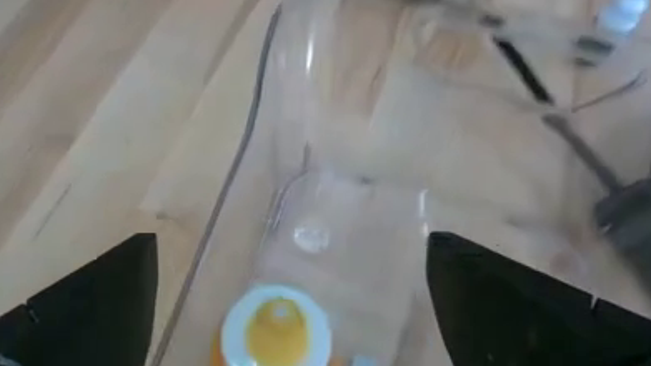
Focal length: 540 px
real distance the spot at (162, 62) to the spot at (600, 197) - 233mm
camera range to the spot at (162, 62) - 287mm
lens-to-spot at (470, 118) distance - 294mm
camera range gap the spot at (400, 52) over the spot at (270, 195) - 54mm
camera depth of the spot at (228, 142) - 267mm
